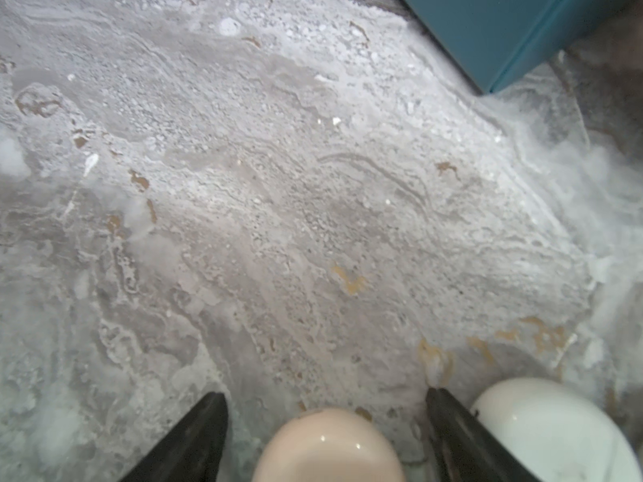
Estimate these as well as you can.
| 3D distance between pixel (539, 168) and pixel (260, 267) | 12 centimetres. |
| pixel (271, 143) depth | 12 centimetres. |
| real distance pixel (70, 141) to pixel (402, 181) | 15 centimetres. |
| pixel (539, 168) depth value | 11 centimetres. |
| depth order pixel (70, 141) vs pixel (271, 424) - farther | Pixel (70, 141). |
